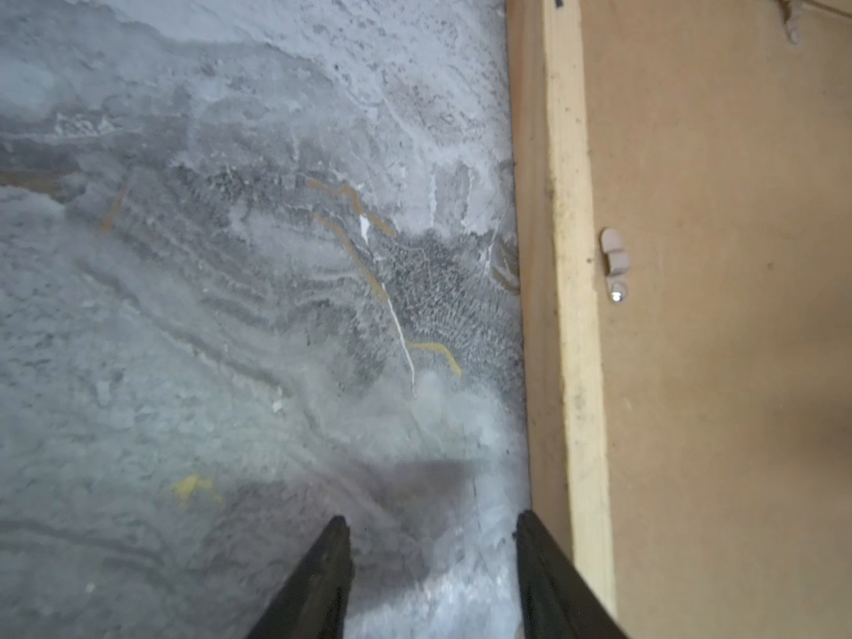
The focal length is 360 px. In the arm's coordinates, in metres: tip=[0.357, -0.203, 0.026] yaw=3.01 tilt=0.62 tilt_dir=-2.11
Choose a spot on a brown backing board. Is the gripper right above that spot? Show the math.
Brown backing board: pixel (774, 154)
Spot straight below the gripper: (415, 514)
Offset right in the image ≈ 0.146 m
Offset up in the image ≈ 0.121 m
Image right, in the arm's axes = (cos(yaw), sin(yaw)) = (cos(3.01), sin(3.01)) = (-0.991, 0.131)
Image up, in the arm's axes = (-sin(yaw), cos(yaw)) = (-0.131, -0.991)
Move = offset right × image right + offset up × image up = 0.146 × (-0.991, 0.131) + 0.121 × (-0.131, -0.991) = (-0.161, -0.101) m
New position = tip + move = (0.357, -0.203) + (-0.161, -0.101) = (0.196, -0.304) m
Length of the move = √((-0.161)² + (-0.101)²) = 0.190 m
Lined up (within 0.02 m)? 0.190 ≥ 0.02, so no
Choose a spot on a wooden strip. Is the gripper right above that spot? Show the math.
Wooden strip: pixel (557, 240)
Spot straight below the gripper: (415, 514)
Offset right in the image ≈ 0.036 m
Offset up in the image ≈ 0.075 m
Image right, in the arm's axes = (cos(yaw), sin(yaw)) = (cos(3.01), sin(3.01)) = (-0.991, 0.131)
Image up, in the arm's axes = (-sin(yaw), cos(yaw)) = (-0.131, -0.991)
Move = offset right × image right + offset up × image up = 0.036 × (-0.991, 0.131) + 0.075 × (-0.131, -0.991) = (-0.046, -0.070) m
New position = tip + move = (0.357, -0.203) + (-0.046, -0.070) = (0.311, -0.273) m
Length of the move = √((-0.046)² + (-0.070)²) = 0.084 m
Lined up (within 0.02 m)? 0.084 ≥ 0.02, so no
